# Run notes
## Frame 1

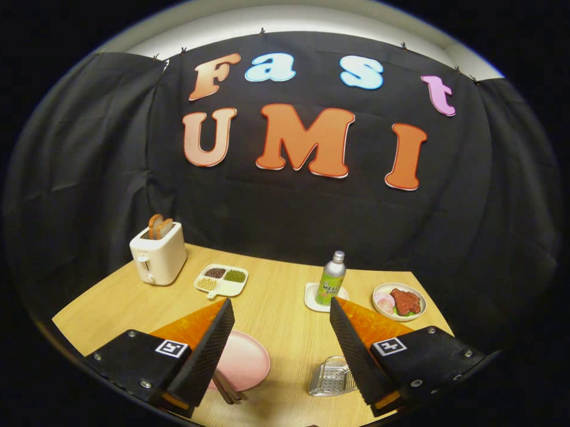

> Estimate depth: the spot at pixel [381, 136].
594 mm
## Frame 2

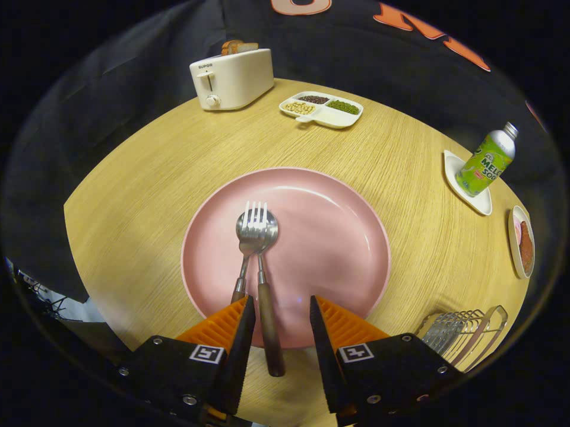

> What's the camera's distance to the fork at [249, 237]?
189 mm
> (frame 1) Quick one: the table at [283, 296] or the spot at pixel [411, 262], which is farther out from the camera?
the spot at pixel [411, 262]
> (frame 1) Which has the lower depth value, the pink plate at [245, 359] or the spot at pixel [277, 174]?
the pink plate at [245, 359]
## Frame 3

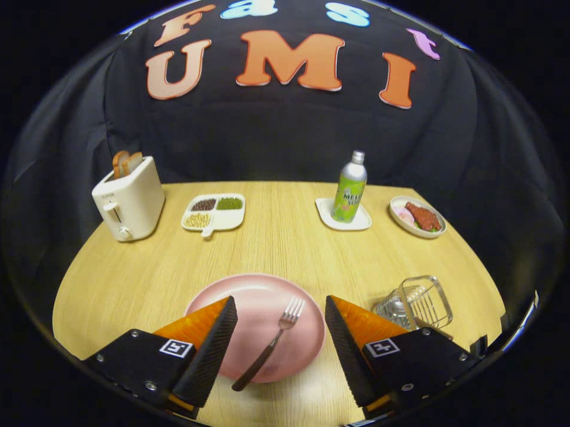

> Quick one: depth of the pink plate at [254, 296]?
268 mm
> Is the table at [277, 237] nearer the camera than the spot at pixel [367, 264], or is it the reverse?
the spot at pixel [367, 264]
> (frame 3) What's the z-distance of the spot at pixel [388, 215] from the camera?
484 mm
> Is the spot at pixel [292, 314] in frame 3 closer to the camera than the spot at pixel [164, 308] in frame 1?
yes
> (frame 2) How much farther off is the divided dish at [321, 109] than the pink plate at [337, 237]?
131 mm
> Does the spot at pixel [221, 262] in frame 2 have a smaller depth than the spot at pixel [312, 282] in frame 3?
yes
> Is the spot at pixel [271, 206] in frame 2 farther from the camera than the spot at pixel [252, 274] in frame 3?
no
